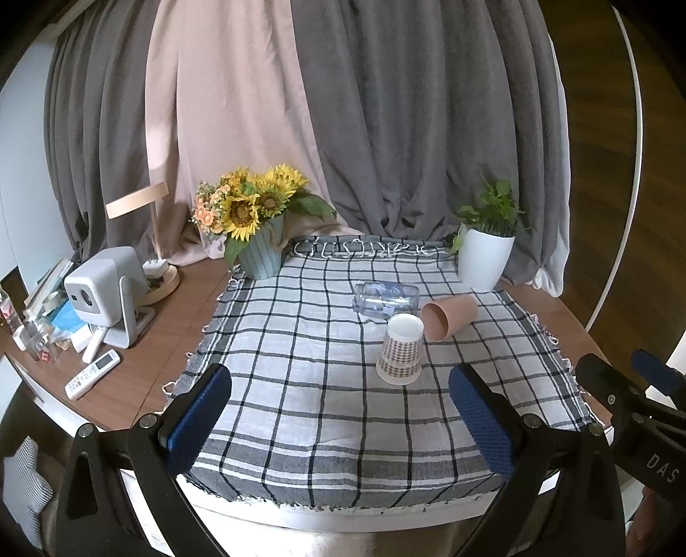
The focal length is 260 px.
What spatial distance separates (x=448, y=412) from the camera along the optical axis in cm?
32.8

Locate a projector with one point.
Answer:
[107,295]

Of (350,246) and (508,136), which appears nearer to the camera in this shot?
(508,136)

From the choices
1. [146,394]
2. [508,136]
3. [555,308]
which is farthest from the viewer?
[555,308]

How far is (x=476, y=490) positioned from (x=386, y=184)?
0.686m

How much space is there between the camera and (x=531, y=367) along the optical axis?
1.235ft

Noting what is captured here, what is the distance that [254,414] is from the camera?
1.095 ft

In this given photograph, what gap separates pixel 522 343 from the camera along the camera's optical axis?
0.429 m

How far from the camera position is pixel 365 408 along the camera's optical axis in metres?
0.346

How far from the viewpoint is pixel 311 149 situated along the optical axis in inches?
25.64

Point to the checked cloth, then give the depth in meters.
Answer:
[299, 364], 0.417 meters

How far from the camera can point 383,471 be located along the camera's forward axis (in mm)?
262

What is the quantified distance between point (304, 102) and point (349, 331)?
60.7 cm

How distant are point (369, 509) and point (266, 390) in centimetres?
23.0

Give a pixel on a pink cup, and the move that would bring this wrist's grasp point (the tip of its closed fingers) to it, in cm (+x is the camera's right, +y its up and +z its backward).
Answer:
(448, 318), offset (18.3, -1.2, -28.4)

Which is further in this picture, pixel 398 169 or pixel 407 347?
pixel 398 169

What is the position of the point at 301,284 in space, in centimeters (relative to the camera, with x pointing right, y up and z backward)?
(-9.1, 1.4, -62.6)

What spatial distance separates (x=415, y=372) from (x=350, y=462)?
0.555 ft

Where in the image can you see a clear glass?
(384, 300)

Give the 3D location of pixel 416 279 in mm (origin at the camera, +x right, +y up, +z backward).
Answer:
(191, 28, -642)

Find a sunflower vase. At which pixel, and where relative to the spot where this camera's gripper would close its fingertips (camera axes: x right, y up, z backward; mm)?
(261, 253), offset (-185, 123, -474)

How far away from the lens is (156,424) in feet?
0.200

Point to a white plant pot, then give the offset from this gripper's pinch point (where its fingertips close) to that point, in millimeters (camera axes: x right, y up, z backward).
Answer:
[484,256], offset (333, 112, -406)
